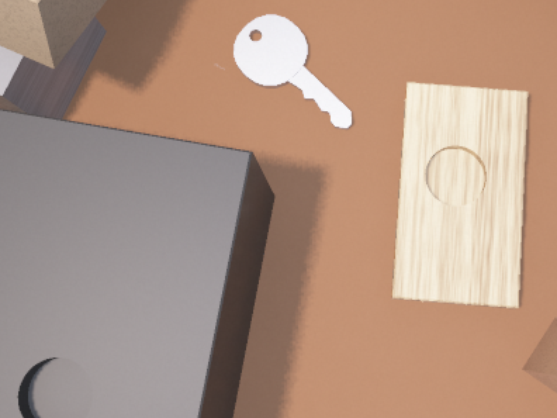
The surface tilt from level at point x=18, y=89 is 90 deg.
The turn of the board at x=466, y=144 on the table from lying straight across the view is 85 deg.
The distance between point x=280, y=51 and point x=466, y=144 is 6.4 centimetres.
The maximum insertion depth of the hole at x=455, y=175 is 0.4 centimetres.
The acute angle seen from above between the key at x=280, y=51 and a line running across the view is 36 deg.
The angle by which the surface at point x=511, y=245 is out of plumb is 90 deg.
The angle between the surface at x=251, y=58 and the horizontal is 0 deg.
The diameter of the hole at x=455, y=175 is 1.8 centimetres.
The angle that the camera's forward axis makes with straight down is 9 deg.
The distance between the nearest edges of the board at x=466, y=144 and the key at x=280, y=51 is 1.6 centimetres.
